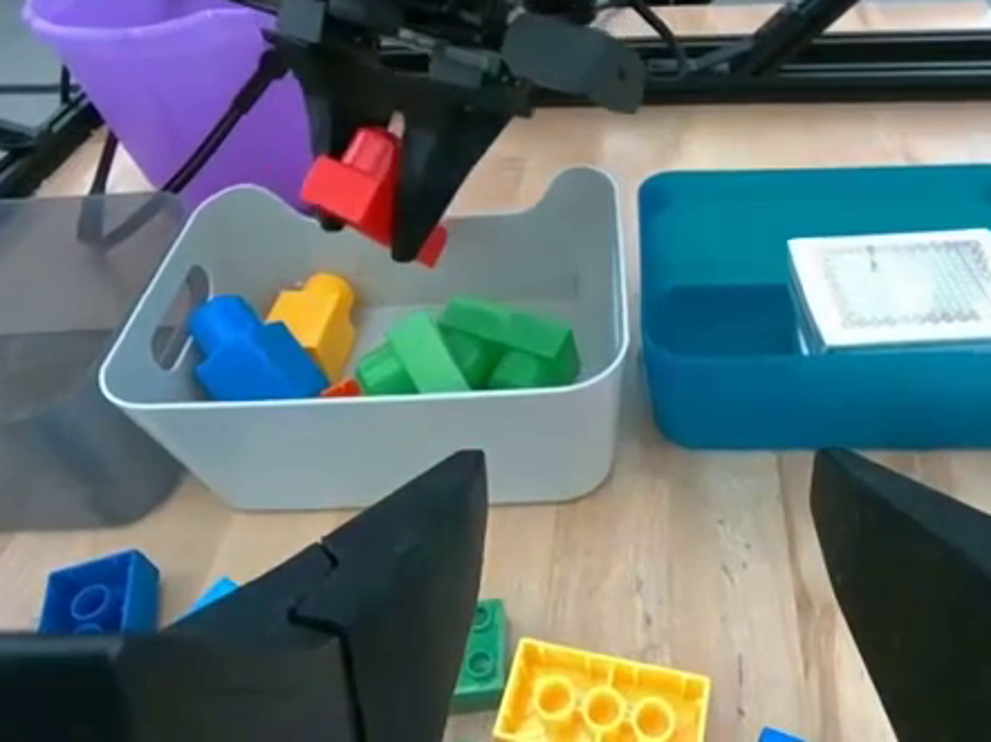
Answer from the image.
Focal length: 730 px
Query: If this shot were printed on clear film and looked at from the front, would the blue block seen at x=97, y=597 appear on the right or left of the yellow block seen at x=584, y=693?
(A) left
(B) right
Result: (A)
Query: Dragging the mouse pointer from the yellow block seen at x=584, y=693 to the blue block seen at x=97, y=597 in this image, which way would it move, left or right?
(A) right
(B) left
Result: (B)
